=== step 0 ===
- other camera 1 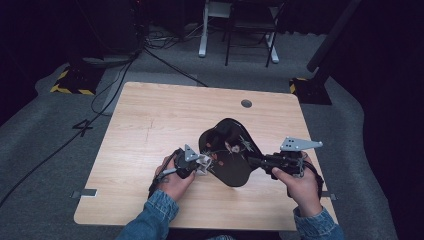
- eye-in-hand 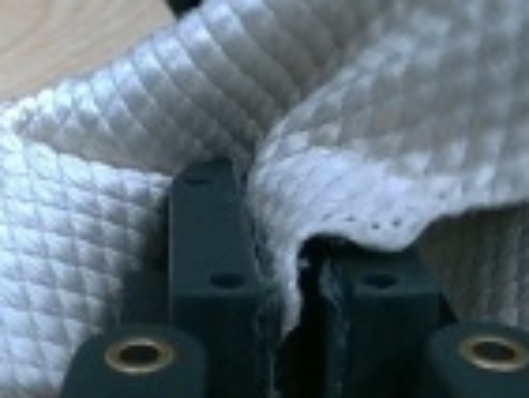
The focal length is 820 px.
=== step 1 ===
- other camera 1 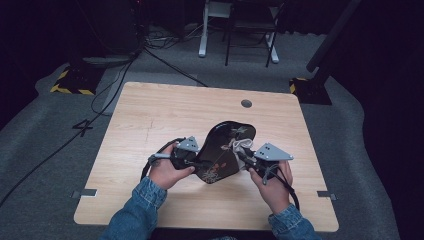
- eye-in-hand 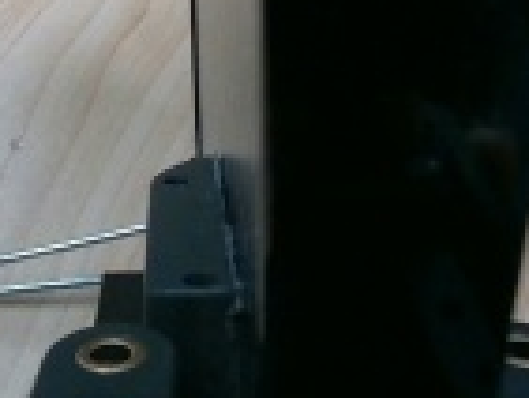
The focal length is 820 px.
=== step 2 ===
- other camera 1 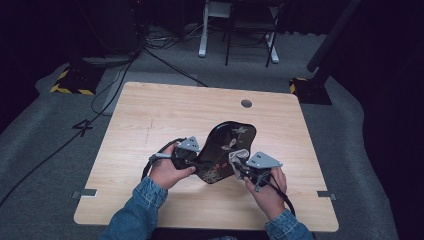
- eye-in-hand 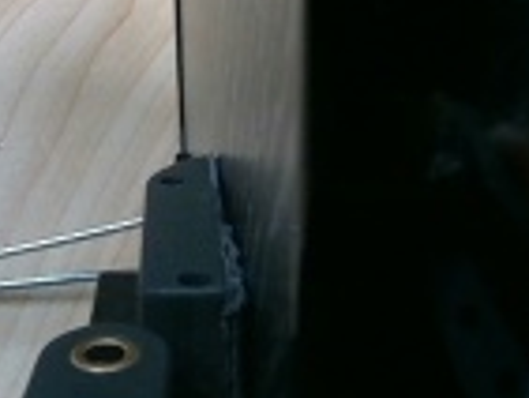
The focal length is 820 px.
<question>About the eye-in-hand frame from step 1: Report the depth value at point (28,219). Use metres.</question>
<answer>0.216</answer>
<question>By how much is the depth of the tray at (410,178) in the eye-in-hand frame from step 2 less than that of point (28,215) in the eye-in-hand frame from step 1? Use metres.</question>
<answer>0.164</answer>
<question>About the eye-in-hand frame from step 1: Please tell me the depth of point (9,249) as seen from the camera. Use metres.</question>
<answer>0.209</answer>
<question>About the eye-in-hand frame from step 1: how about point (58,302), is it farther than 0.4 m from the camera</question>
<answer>nope</answer>
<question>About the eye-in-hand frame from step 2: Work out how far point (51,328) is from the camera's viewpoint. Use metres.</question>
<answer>0.197</answer>
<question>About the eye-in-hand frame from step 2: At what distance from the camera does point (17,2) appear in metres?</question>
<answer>0.261</answer>
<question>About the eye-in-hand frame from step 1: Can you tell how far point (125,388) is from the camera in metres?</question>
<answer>0.073</answer>
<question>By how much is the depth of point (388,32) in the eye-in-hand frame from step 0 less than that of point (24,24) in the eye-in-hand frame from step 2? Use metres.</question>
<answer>0.173</answer>
